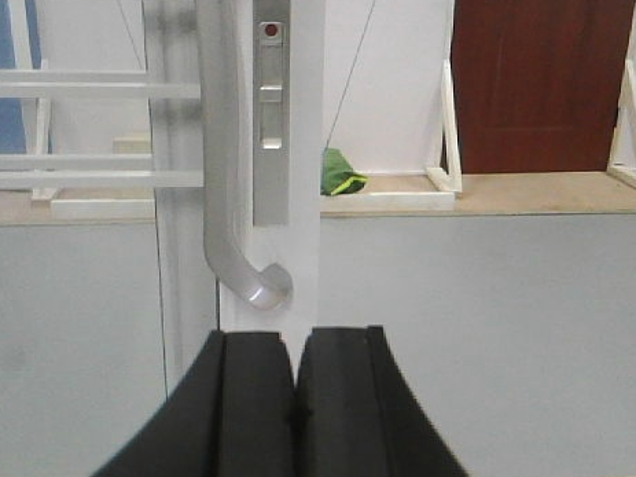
Prompt: What's the distance to point (168, 333) from the camera position?
Response: 0.545 m

Prompt: I'm checking: point (569, 220) further than 6.8 m from the camera? True or false?
Response: false

Prompt: In this image, is point (33, 4) over 0.9 m away from the camera? True or false?
Response: false

Prompt: Does point (305, 102) or point (599, 265) sit farther from the camera?
Response: point (599, 265)

Prompt: Point (279, 65) is how far from the camera?
Response: 0.475 m

Prompt: How far away does point (139, 406) sit from the point where this was shot?
Response: 0.595 m

Prompt: Judging from the image, how far is point (599, 265) from point (139, 406)?
Response: 2.131 m

